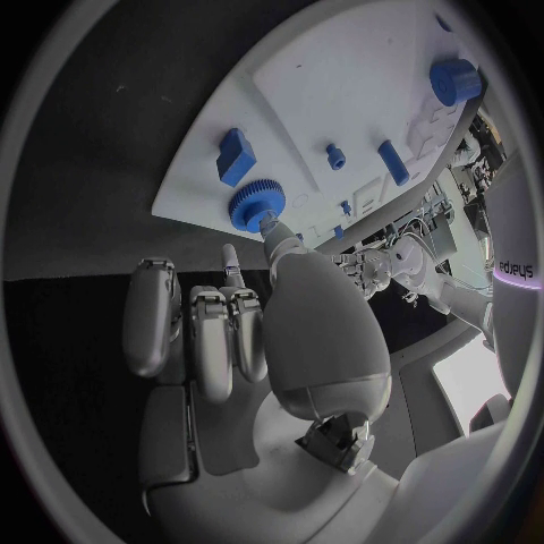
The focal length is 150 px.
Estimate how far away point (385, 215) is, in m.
0.435
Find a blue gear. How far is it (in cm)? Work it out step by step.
Pixel: (252, 203)
Edge pixels: (233, 223), (280, 186)
Size in pixels = sqrt((280 - 233)^2 + (223 - 186)^2) = 60 px
Real size: about 5.4 cm
Depth = focal length * real size / size in pixels = 150 * 5.4 / 60 = 13.5 cm
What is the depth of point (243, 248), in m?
0.254
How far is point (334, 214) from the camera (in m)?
0.262
